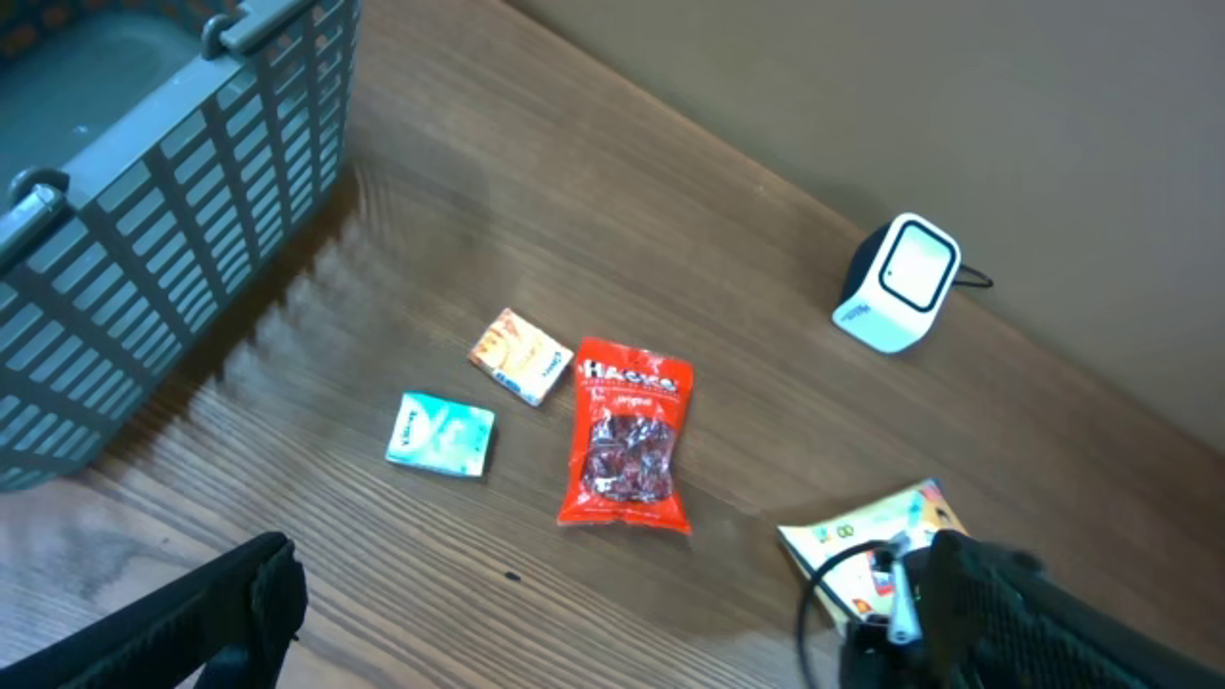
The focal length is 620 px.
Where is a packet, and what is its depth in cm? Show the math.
Pixel: (632, 381)
Endpoints: (624, 520), (637, 350)
Apparent size = √((637 − 624)² + (520 − 350)²) = 170 px
Actual size ≈ 15.5 cm
Distance = focal length × actual size ÷ apparent size = 620 × 15.5 ÷ 170 = 56.5 cm
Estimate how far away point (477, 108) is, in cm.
62.2
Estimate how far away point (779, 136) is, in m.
0.691
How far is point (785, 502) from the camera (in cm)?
58.8
